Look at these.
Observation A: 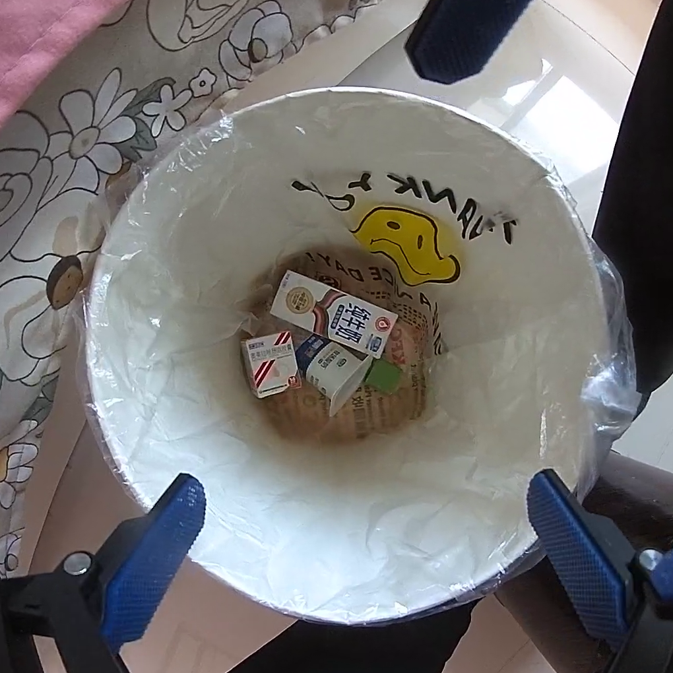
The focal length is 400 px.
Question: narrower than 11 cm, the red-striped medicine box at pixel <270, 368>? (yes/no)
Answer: yes

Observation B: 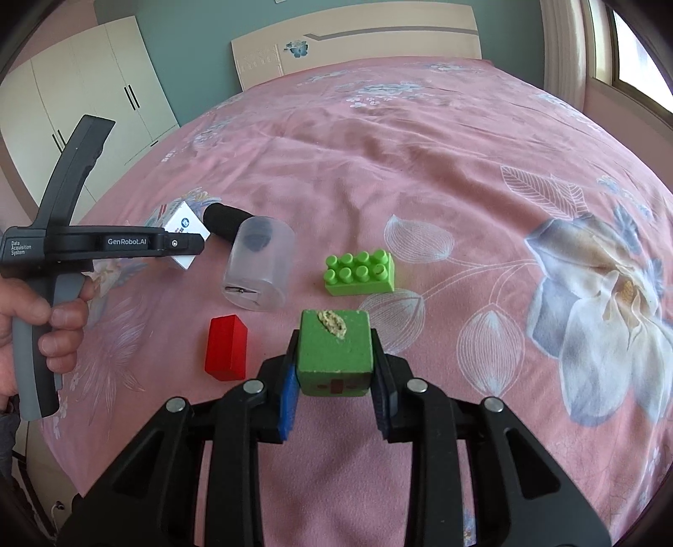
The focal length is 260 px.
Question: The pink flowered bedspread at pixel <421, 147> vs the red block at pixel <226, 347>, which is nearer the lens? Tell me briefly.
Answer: That's the red block.

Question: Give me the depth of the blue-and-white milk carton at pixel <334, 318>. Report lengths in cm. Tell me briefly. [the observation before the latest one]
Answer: Roughly 39.8 cm from the viewpoint.

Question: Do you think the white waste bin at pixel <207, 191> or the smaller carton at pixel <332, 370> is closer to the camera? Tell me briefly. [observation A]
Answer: I'd say the white waste bin.

